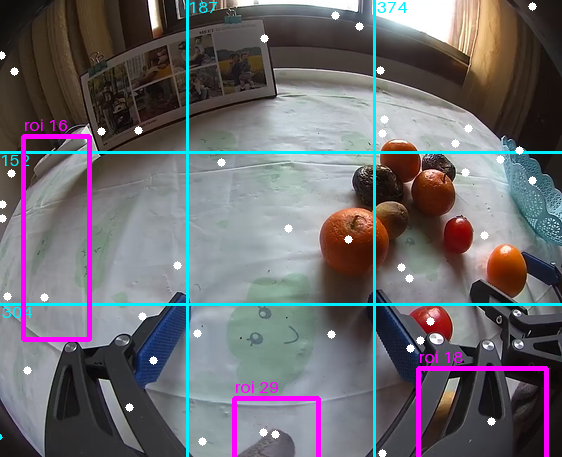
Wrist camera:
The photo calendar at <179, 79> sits 9 inches from the camera.
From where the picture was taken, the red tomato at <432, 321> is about 3 inches away.
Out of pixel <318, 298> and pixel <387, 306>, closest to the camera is pixel <387, 306>.
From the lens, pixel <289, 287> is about 5 inches away.
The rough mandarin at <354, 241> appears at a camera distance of 4 inches.
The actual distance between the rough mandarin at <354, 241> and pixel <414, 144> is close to 8 inches.
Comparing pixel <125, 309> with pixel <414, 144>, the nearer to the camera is pixel <125, 309>.
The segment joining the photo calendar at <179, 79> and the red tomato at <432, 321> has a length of 15 inches.
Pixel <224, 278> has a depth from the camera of 5 inches.
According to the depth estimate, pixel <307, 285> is 5 inches from the camera.
